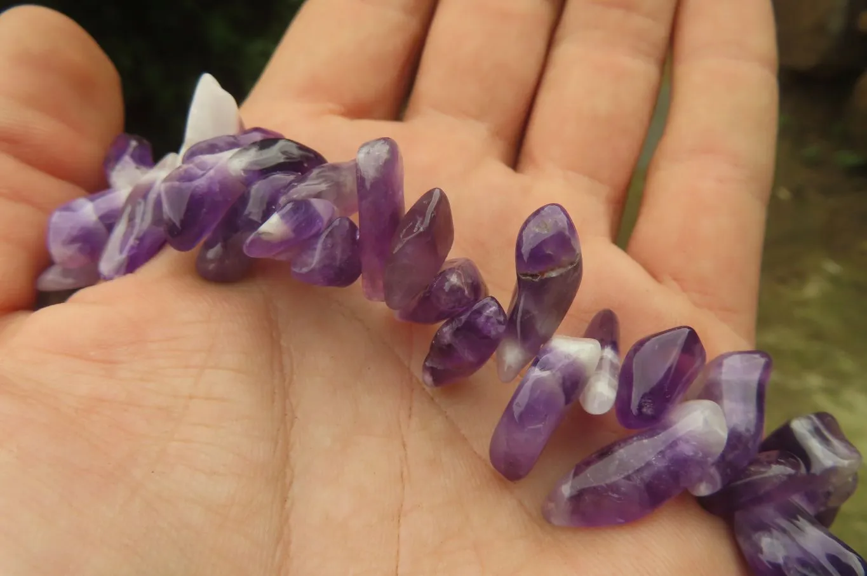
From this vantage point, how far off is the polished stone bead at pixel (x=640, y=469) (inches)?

About 5.1 inches

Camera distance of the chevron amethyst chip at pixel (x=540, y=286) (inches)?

About 5.3 inches

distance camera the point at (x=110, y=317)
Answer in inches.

About 5.4 inches

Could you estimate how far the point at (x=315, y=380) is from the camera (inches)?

About 5.6 inches

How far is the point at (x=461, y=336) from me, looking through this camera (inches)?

About 5.4 inches

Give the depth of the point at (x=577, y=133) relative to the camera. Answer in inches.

About 7.0 inches

